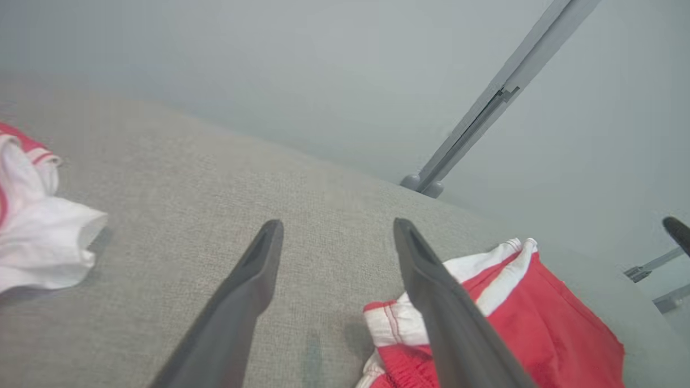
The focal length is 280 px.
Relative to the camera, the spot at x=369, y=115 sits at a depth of 0.567 m.
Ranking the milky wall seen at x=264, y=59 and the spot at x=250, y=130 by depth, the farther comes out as the spot at x=250, y=130.
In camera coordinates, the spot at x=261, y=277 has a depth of 0.079 m.
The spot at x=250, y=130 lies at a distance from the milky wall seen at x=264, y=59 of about 0.146 m.
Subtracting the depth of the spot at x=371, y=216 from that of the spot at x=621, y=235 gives 0.572 m.
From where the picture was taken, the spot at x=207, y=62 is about 0.482 m away.
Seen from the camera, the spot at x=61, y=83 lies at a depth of 0.254 m.
